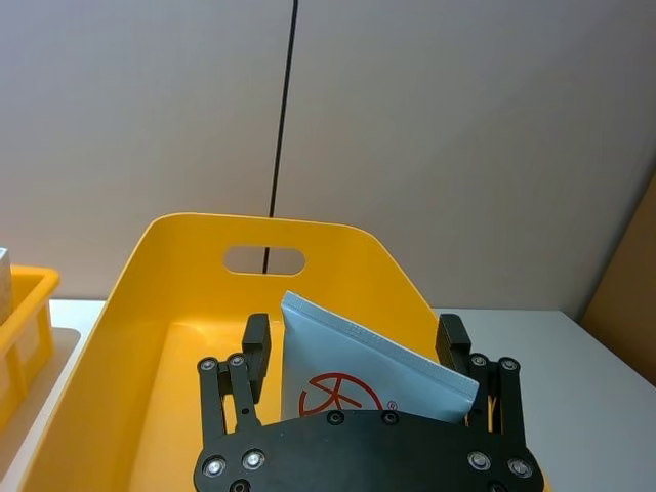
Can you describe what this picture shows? A black two-fingered gripper is at a light-blue packet with a red logo, over a yellow bin on a white surface, with part of another yellow container at the left.
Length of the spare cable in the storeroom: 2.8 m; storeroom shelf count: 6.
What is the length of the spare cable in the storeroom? 2.8 m
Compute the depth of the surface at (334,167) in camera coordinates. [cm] 40.8
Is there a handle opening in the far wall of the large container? Yes, there is a rounded slot in its far wall.
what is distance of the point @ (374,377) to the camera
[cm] 13.9
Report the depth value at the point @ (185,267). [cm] 37.3
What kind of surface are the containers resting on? They are resting on a flat white surface, like a tabletop.
